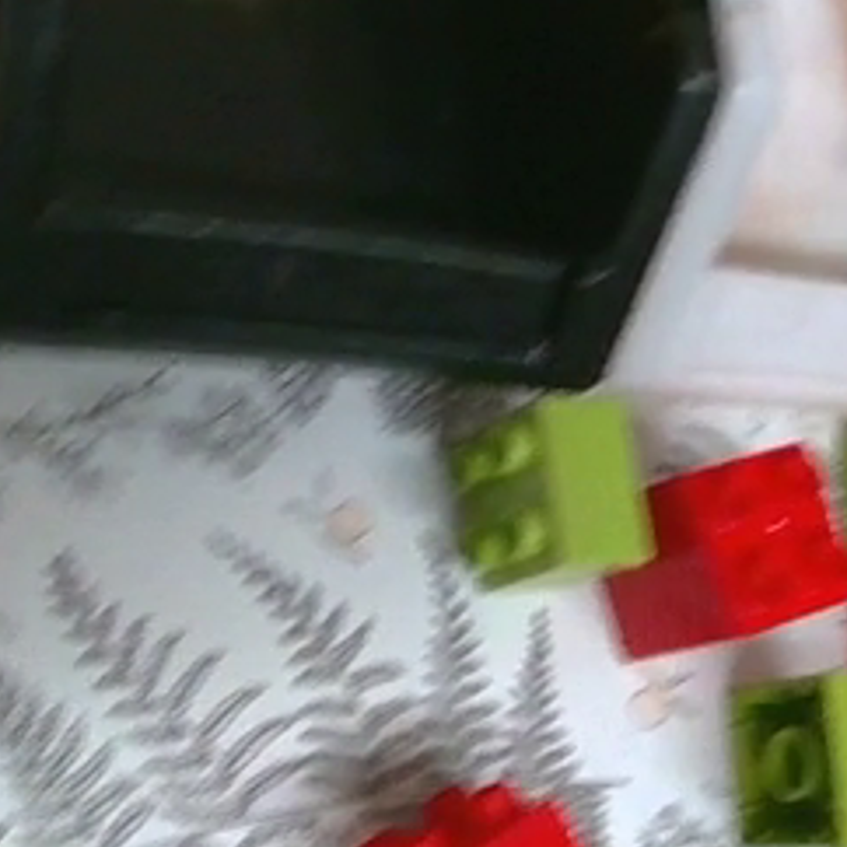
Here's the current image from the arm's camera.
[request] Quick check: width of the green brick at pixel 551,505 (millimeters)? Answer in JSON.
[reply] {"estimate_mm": 37}
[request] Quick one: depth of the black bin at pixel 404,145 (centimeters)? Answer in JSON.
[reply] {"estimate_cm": 29.3}
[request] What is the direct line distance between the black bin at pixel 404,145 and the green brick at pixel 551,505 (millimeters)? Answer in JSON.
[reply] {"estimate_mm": 89}
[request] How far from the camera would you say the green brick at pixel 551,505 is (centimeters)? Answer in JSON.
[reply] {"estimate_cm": 24.6}
